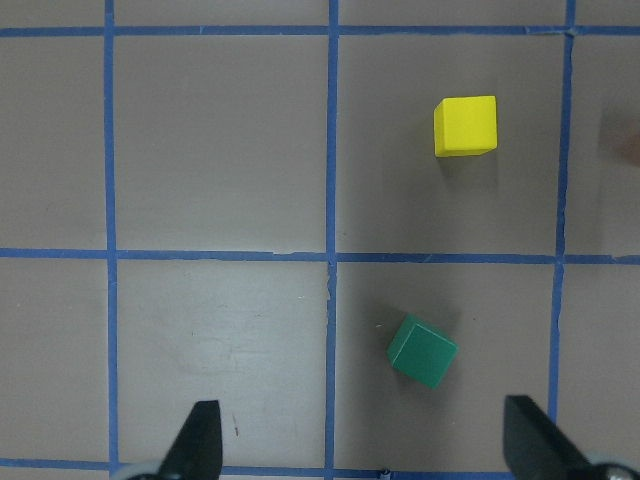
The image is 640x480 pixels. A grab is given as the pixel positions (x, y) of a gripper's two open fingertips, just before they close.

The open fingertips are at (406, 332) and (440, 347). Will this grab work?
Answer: No

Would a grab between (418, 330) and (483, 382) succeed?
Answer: No

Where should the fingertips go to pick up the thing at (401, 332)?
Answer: [[385, 331], [452, 365]]

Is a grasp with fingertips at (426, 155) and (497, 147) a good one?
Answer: Yes

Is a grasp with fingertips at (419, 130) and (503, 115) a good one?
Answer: Yes

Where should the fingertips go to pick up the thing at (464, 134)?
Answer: [[418, 130], [503, 123]]

